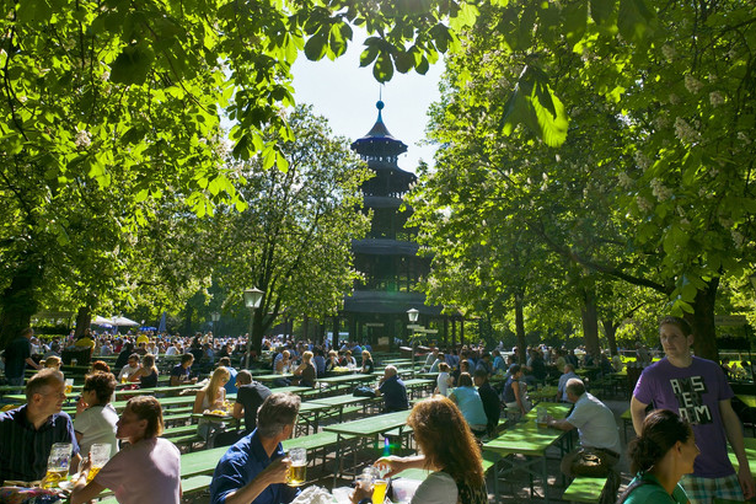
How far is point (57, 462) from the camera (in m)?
3.682
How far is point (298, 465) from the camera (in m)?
3.268
